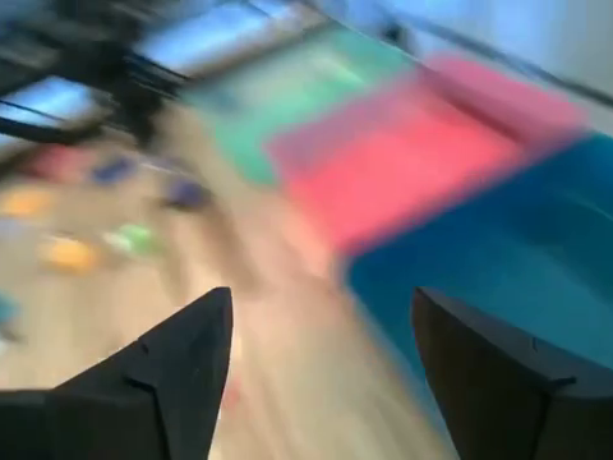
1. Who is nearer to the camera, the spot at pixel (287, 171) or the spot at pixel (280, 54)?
The spot at pixel (287, 171).
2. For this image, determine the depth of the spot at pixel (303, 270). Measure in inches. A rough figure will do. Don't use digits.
Sixteen inches.
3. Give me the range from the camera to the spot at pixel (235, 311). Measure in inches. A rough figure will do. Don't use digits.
Fifteen inches.
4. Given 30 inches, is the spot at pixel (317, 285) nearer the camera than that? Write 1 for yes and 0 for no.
1
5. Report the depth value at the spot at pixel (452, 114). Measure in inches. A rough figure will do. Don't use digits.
Twenty inches.
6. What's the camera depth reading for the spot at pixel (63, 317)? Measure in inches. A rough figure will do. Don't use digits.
Sixteen inches.
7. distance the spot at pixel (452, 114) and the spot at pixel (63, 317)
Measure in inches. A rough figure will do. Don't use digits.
Twenty inches.
